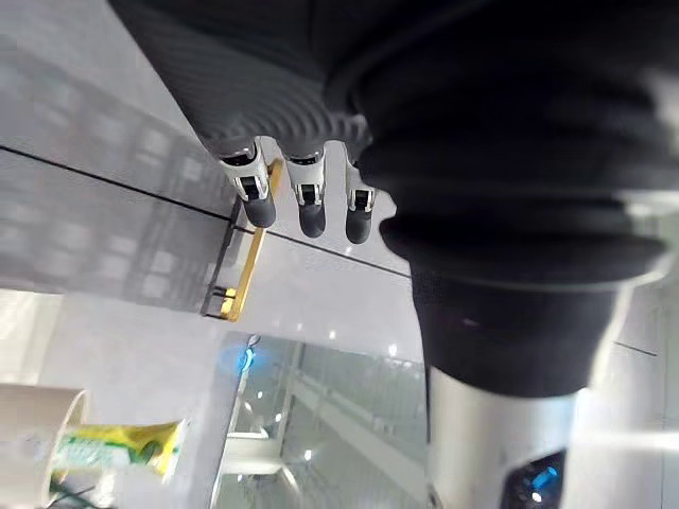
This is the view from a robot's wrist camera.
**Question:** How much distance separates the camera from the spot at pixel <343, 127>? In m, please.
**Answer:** 0.090 metres or so.

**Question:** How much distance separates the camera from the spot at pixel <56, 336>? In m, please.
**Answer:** 0.476 metres or so.

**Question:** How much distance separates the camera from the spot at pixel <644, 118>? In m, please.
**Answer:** 0.047 metres or so.

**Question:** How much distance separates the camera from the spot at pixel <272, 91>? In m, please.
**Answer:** 0.074 metres or so.

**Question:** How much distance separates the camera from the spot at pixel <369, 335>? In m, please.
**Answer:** 0.731 metres or so.

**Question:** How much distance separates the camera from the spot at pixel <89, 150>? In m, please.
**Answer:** 0.512 metres or so.

